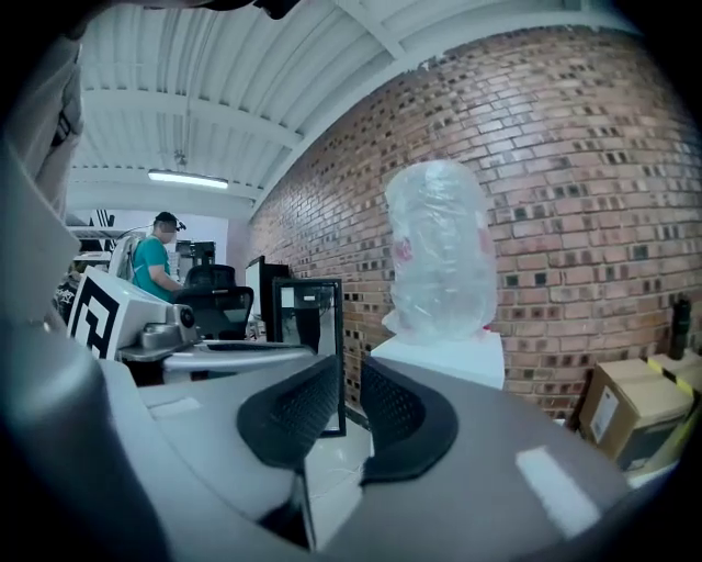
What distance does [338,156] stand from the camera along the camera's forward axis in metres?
1.093

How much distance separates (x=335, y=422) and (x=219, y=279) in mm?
1081

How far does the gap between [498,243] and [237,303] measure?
51.29 inches

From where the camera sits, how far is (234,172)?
2062mm

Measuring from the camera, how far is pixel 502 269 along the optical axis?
0.482 metres

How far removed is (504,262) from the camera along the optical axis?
478 millimetres

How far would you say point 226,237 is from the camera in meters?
2.928

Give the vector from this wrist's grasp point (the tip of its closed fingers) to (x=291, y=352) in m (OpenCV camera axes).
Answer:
(-0.038, 0.002, 0.004)

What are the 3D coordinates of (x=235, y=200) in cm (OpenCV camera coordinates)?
(-232.8, -152.6, 270.1)

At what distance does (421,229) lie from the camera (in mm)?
338

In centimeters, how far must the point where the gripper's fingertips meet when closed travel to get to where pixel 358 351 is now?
94.5

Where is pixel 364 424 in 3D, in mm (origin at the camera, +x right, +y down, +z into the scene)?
(78, 995, 909)

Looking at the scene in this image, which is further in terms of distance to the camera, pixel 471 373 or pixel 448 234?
pixel 448 234

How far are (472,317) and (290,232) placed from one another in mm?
1671

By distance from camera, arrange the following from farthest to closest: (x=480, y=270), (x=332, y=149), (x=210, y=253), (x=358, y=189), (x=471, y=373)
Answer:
(x=332, y=149), (x=358, y=189), (x=210, y=253), (x=480, y=270), (x=471, y=373)

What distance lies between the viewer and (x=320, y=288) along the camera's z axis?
2.888 feet

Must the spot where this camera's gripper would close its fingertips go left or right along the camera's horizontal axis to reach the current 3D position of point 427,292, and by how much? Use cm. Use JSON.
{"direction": "right", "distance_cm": 16.2}

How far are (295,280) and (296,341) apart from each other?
0.340 metres

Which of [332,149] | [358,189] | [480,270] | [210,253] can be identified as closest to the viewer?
[480,270]

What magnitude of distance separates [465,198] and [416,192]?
111 mm

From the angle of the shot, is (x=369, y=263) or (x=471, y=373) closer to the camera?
(x=471, y=373)

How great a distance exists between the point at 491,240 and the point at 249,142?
2635 mm

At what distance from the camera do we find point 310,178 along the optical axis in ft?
4.418

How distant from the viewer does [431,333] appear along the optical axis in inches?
13.60

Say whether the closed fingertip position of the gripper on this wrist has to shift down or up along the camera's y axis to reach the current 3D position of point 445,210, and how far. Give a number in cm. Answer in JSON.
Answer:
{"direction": "up", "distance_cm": 19.3}

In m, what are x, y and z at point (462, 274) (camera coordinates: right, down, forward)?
(0.217, -0.005, 0.296)
